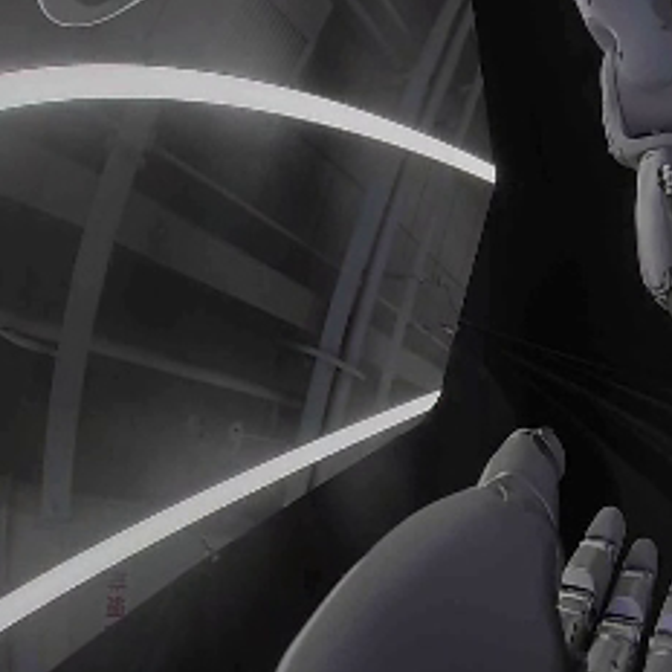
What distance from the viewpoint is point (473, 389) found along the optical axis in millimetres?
1352

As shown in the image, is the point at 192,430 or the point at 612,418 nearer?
the point at 612,418

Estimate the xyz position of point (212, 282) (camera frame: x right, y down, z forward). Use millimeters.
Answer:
(-674, -247, 2226)

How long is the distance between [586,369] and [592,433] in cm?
19.0

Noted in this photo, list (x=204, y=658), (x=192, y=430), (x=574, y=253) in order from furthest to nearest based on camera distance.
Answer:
(x=192, y=430) > (x=574, y=253) > (x=204, y=658)

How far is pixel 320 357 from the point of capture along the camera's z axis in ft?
8.423

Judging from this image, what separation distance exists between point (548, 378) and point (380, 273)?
1.692 meters

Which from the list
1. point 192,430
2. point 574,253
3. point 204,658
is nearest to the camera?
point 204,658

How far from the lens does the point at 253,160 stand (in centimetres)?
231.3

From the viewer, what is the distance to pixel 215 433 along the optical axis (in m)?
2.306

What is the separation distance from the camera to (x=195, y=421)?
2236 millimetres

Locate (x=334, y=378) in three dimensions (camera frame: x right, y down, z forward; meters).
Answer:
(-0.010, 0.215, 2.639)

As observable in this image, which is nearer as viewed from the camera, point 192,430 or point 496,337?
point 496,337

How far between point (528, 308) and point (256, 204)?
1.612 metres

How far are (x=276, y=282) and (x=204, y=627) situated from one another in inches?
70.83

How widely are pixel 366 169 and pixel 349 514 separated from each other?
210.4 centimetres

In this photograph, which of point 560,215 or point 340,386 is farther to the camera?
point 340,386

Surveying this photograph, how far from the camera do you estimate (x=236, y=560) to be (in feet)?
3.127

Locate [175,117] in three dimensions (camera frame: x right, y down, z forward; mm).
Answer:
(-882, -923, 2046)

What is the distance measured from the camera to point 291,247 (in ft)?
8.140

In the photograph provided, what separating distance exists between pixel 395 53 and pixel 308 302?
4.972 feet

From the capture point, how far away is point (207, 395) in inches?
89.31

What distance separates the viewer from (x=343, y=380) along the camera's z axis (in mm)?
2663
